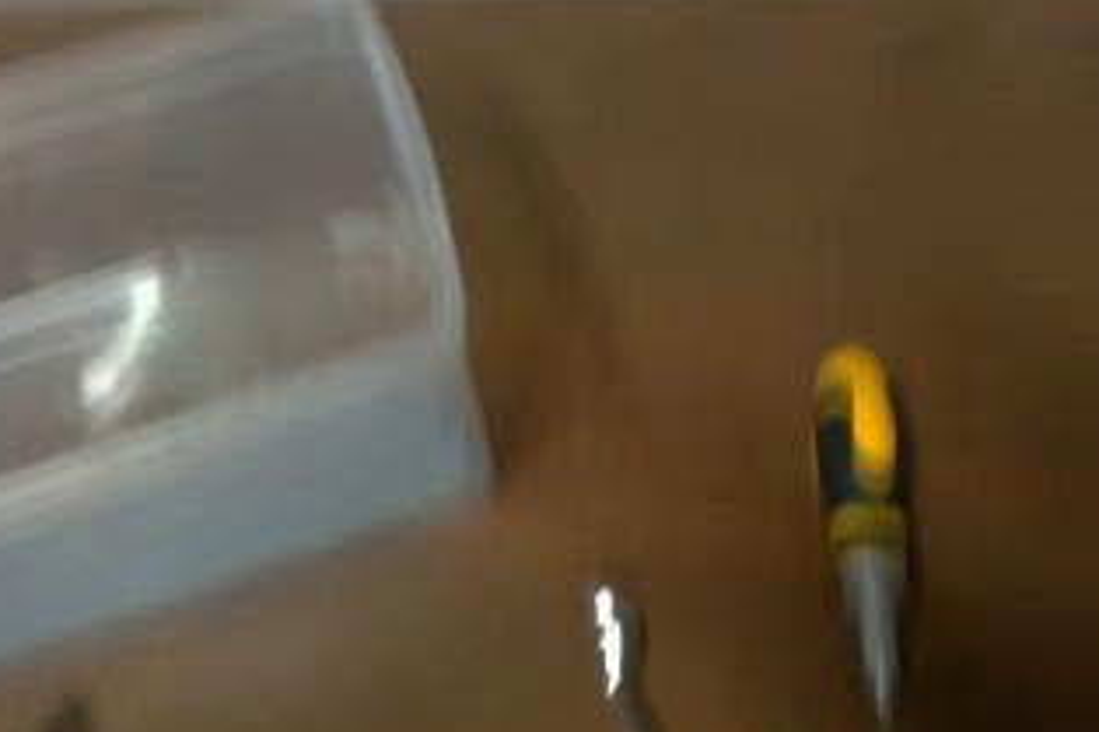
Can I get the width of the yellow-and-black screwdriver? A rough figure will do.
26 mm.
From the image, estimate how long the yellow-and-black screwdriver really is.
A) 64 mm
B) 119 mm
B) 119 mm
